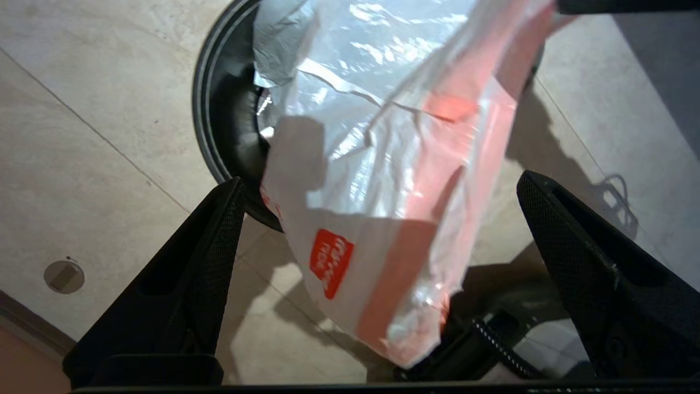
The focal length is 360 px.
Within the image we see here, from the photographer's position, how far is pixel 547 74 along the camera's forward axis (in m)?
0.643

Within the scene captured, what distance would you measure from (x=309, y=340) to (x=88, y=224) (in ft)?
1.414

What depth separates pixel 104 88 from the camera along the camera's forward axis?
0.544m

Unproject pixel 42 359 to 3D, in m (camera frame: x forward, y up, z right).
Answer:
(0.553, -0.244, -0.480)

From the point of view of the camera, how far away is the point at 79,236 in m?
0.582

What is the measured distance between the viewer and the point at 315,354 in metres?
0.688

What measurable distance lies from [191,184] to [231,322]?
0.260 meters

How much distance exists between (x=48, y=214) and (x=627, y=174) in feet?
3.404

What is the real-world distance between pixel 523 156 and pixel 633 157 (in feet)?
0.716

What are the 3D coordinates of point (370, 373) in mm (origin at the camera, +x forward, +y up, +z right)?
(714, -343, 41)

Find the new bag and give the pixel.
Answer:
(382,163)

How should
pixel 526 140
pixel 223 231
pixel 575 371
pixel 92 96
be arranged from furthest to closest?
1. pixel 526 140
2. pixel 92 96
3. pixel 575 371
4. pixel 223 231

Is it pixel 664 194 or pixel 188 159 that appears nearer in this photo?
pixel 188 159

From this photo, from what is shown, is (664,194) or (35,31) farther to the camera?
(664,194)

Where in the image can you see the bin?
(219, 125)

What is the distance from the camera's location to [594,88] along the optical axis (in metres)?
0.657

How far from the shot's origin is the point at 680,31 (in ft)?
2.078

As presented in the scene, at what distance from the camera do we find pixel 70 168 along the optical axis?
0.559 m

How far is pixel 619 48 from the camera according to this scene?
634mm
